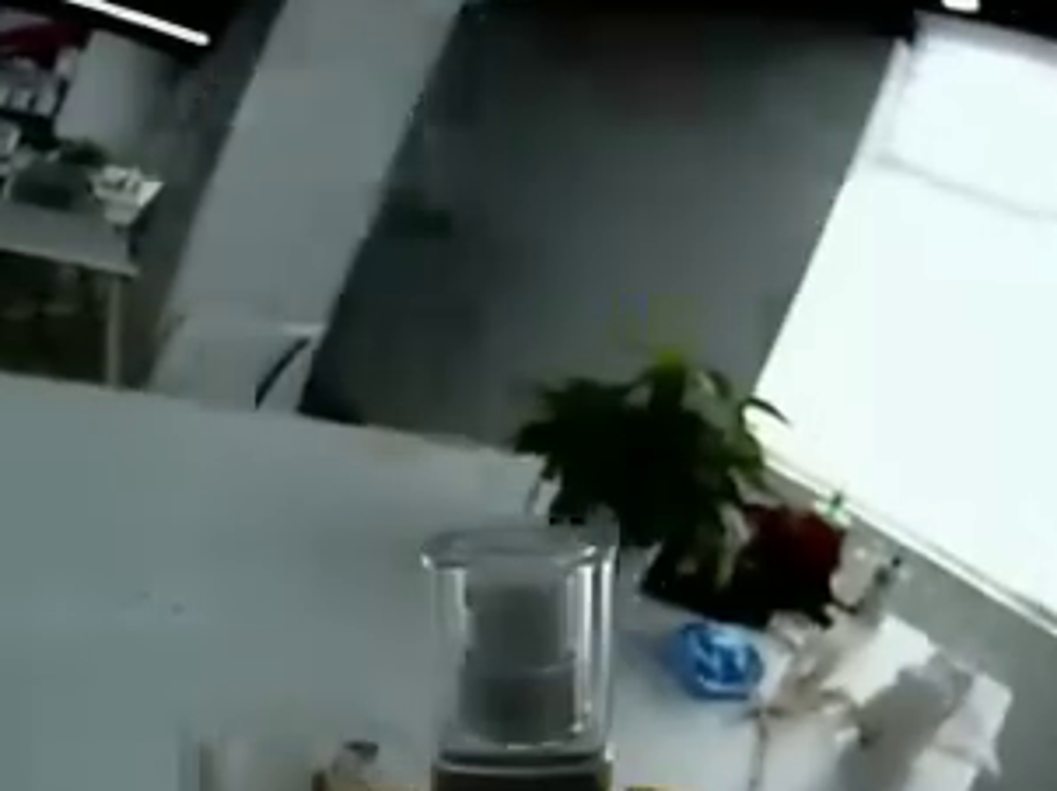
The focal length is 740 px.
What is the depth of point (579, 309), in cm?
279.3
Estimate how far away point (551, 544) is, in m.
0.099
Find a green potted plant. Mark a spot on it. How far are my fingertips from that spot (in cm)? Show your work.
Where the fingertips would meet: at (482, 767), depth ~ 12.4 cm
Green potted plant: at (652, 453), depth ~ 96.3 cm
Forward = object depth - fingertip depth = 96.3 - 12.4 = 83.9 cm
Right of the fingertips ~ 20.8 cm
Down from the fingertips ~ -8.8 cm
Distance = sqrt(forward**2 + right**2 + down**2) = sqrt(83.9**2 + 20.8**2 + (-8.8)**2) = 86.9 cm
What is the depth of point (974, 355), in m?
1.872
